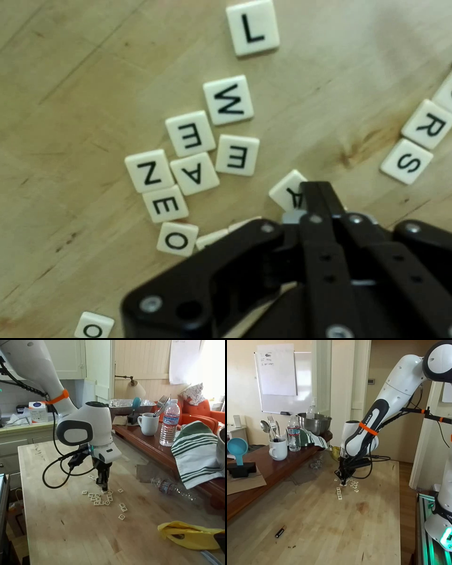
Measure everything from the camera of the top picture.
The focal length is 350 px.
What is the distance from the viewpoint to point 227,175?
0.170 meters

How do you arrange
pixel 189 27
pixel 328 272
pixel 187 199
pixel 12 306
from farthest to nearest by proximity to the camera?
pixel 12 306, pixel 187 199, pixel 189 27, pixel 328 272

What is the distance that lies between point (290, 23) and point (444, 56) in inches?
2.75

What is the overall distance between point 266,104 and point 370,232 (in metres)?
0.072

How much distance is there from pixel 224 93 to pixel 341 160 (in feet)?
0.216

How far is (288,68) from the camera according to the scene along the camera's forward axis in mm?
148

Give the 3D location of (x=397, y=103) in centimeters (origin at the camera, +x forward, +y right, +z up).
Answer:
(15.3, 7.8, 3.0)

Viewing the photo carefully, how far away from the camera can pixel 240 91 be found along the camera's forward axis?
148 mm

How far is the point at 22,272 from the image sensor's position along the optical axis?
197mm

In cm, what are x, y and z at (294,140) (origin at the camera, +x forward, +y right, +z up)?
(16.1, 3.2, 1.3)

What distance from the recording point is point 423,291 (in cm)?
7.9

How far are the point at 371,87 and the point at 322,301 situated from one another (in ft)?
0.356

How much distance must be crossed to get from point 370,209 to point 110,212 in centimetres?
13.4

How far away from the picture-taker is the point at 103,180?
0.172 metres

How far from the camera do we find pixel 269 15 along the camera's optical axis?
13.6 cm

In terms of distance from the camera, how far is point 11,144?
16.5 cm

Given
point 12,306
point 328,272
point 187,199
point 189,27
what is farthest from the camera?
point 12,306

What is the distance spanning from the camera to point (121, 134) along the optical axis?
162mm

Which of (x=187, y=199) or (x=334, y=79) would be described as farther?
(x=187, y=199)

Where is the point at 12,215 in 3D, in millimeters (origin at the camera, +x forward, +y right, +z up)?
(182, -106, -23)

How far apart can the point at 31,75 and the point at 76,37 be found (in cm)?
2.6

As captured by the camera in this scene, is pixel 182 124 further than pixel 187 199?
No

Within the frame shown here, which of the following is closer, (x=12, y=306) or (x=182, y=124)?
(x=182, y=124)
